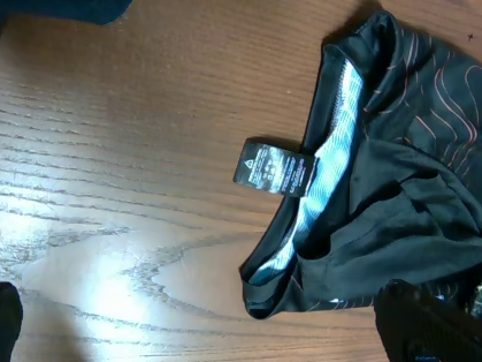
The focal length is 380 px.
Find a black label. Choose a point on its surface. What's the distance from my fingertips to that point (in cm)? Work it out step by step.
Where the fingertips would meet: pixel (195, 300), depth: about 9.5 cm
Black label: pixel (273, 167), depth: about 24.6 cm
Forward = object depth - fingertip depth = 24.6 - 9.5 = 15.1 cm
Right of the fingertips: about 5.0 cm
Down from the fingertips: about -3.4 cm
Distance = sqrt(forward^2 + right^2 + down^2) = sqrt(15.1^2 + 5.0^2 + (-3.4)^2) = 16.3 cm
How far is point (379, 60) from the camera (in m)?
0.248
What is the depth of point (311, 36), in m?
0.234
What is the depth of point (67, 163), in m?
0.210
